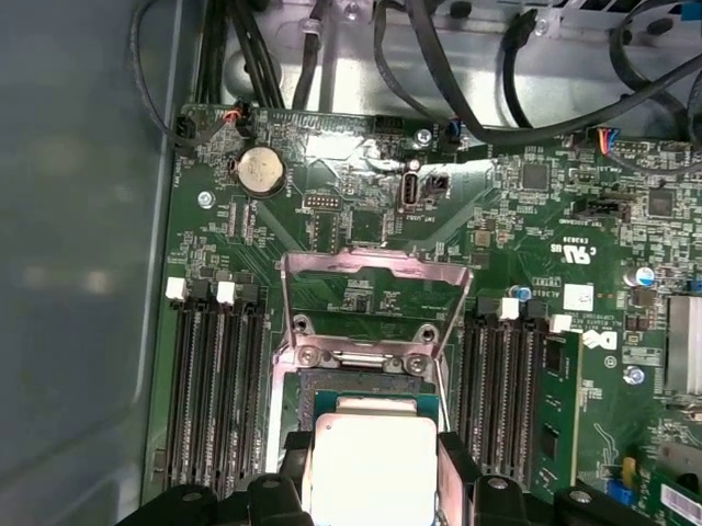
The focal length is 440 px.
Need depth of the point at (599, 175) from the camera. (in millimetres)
The depth is 196 mm.
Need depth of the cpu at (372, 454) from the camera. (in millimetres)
The depth is 145 mm.
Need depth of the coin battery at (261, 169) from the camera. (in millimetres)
The depth is 189 mm.
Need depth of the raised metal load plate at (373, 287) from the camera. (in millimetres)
The depth is 192 mm.
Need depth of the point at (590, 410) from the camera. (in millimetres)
The depth is 190 mm.
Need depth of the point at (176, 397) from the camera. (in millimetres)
The depth is 186 mm.
